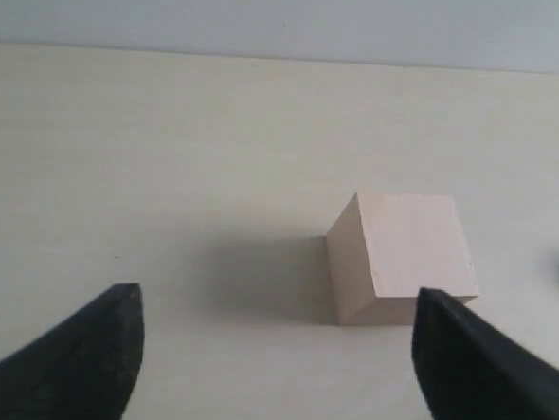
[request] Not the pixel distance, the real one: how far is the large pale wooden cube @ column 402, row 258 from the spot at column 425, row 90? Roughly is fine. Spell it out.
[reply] two hundred seventy-eight millimetres
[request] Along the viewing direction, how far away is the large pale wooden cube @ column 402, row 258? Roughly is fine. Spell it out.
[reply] three hundred twenty-four millimetres
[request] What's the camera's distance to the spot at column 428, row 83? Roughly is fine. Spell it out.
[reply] five hundred thirty-six millimetres
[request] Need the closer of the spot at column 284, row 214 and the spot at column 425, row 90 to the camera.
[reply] the spot at column 284, row 214
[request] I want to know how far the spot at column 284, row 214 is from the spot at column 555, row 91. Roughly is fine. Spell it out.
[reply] four hundred seven millimetres
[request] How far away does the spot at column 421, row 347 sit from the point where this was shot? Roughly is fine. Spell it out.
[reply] one hundred sixteen millimetres
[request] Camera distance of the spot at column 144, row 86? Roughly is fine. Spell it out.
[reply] four hundred forty-four millimetres
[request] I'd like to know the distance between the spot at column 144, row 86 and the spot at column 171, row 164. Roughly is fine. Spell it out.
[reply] ninety-one millimetres
